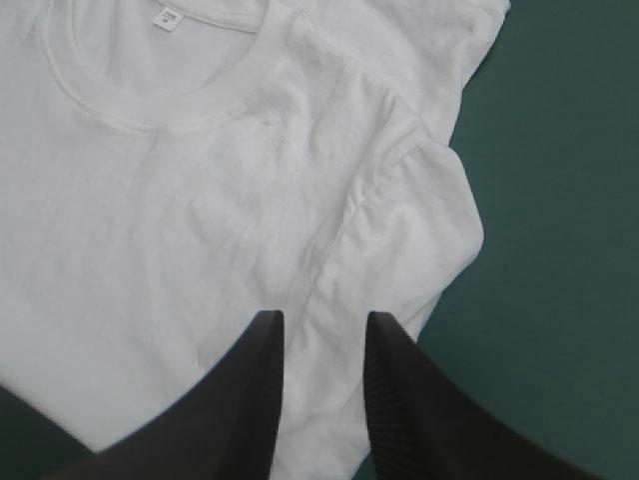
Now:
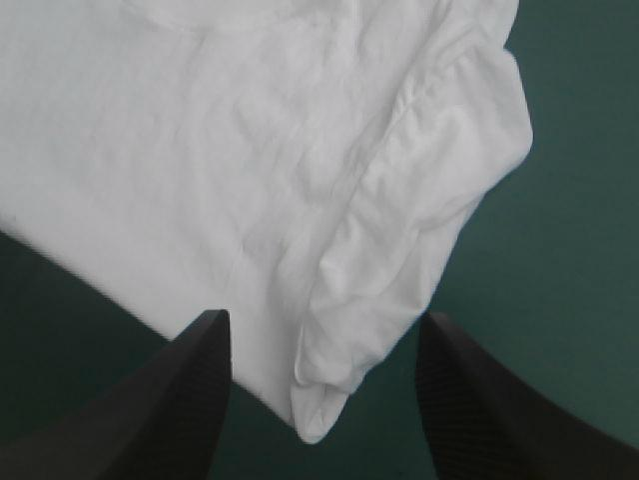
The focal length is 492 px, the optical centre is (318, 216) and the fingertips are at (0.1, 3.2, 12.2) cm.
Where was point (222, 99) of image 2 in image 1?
[176, 200]
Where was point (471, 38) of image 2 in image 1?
[415, 137]
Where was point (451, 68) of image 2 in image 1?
[398, 167]
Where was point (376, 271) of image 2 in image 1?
[335, 385]
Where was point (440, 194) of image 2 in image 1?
[396, 297]
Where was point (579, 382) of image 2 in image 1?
out of view
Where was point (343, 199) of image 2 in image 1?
[300, 303]
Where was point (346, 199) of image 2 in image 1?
[303, 303]
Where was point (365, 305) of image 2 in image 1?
[325, 426]
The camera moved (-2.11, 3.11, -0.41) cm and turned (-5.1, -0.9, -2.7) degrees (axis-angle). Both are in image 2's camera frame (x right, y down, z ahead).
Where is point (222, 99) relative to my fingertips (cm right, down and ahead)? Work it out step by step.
Same point in image 1: (176, 200)
Lens distortion: small
Corrected for the turn = (176, 200) rotated by (5.1, 0.9, 2.7) degrees = (185, 150)
Disparity in y = 150 - 99 = 51 px
Pixels from centre = 150 - 216 = -66 px
Depth = (focal length * move down - pixels from centre * move ahead) / disparity = (492 * 3.11 - (-66) * (-0.41)) / 51 = (1530.12 - 27.06) / 51 = 1503.06 / 51 = 29.5 cm
Right of the camera = (x - centre x) * depth / focal length = (222 - 318) * 29.5 / 492 = -5.8 cm
Down from the camera = (y - centre y) * depth / focal length = (99 - 216) * 29.5 / 492 = -7.0 cm
Offset = (right, down, depth) - fingertips = (-5.8, -7.0, 29.5) - (0.1, 3.2, 12.2) = (-5.9, -10.2, 17.3) cm
Would closing now pinch that exact spot? no
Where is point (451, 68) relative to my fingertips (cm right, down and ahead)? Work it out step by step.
Same point in image 1: (398, 167)
Lens distortion: small
Corrected for the turn = (398, 167) rotated by (5.1, 0.9, 2.7) degrees = (410, 126)
Disparity in y = 126 - 68 = 58 px
Pixels from centre = 126 - 216 = -90 px
Depth = (focal length * move down - pixels from centre * move ahead) / disparity = (492 * 3.11 - (-90) * (-0.41)) / 58 = (1530.12 - 36.9) / 58 = 1493.22 / 58 = 25.7 cm
Right of the camera = (x - centre x) * depth / focal length = (451 - 318) * 25.7 / 492 = 6.9 cm
Down from the camera = (y - centre y) * depth / focal length = (68 - 216) * 25.7 / 492 = -7.7 cm
Offset = (right, down, depth) - fingertips = (6.9, -7.7, 25.7) - (0.1, 3.2, 12.2) = (6.8, -10.9, 13.5) cm
Would closing now pinch that exact spot? no
